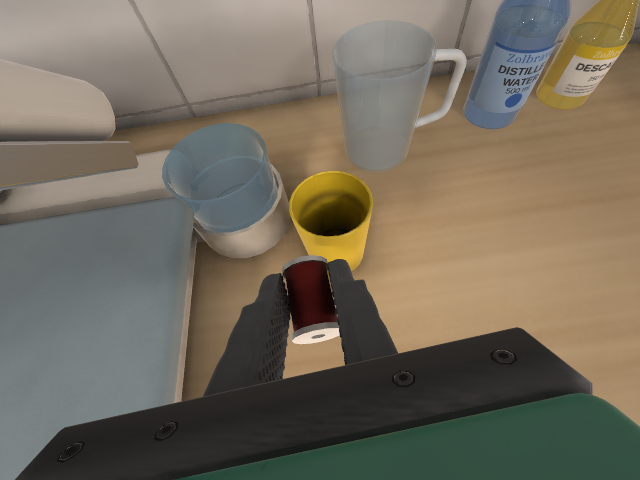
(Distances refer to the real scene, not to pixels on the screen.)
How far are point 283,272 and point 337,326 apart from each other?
0.148ft

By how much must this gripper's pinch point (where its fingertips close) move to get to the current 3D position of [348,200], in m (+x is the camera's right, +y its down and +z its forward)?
(0.035, -0.066, 0.122)

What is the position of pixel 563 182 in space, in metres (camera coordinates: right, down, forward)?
(0.280, -0.066, 0.356)

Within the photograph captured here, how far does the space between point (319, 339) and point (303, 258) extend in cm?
4.6

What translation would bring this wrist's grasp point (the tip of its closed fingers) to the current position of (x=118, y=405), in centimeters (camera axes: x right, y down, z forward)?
(-11.9, 7.6, 0.9)

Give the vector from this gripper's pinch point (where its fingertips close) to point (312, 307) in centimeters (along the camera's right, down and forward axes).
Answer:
(0.3, 0.8, -2.2)

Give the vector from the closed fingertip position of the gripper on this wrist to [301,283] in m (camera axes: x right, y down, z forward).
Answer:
(-0.004, -0.003, -0.014)

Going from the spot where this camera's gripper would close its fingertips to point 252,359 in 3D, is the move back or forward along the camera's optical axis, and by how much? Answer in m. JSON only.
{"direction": "back", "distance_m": 0.081}

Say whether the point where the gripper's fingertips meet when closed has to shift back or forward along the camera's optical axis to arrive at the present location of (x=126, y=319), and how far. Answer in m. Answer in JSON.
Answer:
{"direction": "forward", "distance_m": 0.037}

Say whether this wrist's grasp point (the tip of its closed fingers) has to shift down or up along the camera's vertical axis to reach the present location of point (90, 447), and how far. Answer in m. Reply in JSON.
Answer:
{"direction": "down", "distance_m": 0.017}

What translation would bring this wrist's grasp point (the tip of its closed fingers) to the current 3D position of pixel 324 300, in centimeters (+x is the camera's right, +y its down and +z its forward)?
(0.9, 0.5, -1.8)

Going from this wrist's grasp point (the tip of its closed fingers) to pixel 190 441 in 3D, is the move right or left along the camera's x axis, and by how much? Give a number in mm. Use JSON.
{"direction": "left", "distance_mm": 19}

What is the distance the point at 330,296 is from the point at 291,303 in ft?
0.072

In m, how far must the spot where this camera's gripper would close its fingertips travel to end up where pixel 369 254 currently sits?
0.165

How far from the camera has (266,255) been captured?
1.145 ft

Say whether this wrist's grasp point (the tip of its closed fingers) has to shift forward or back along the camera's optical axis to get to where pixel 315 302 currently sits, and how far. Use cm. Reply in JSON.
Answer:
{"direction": "back", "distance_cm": 2.0}

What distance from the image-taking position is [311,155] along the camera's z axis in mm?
418

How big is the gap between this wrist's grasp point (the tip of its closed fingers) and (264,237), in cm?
16.0

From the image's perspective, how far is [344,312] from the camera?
118 mm

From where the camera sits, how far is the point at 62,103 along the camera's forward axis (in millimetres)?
154
